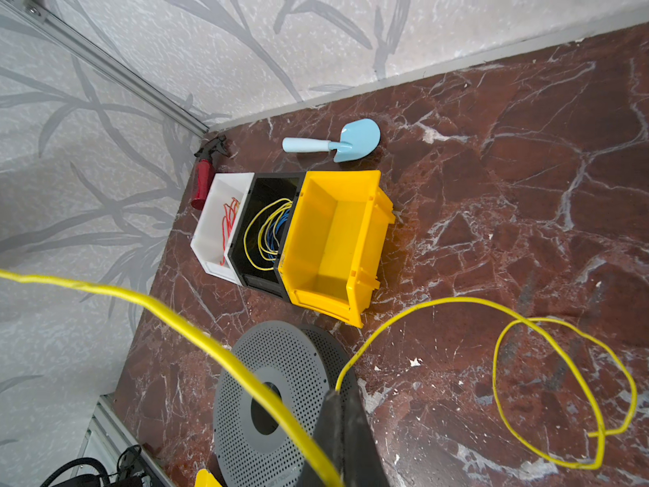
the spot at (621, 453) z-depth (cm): 21.2
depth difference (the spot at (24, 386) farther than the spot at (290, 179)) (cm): 19.7
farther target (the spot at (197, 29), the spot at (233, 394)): spot at (197, 29)
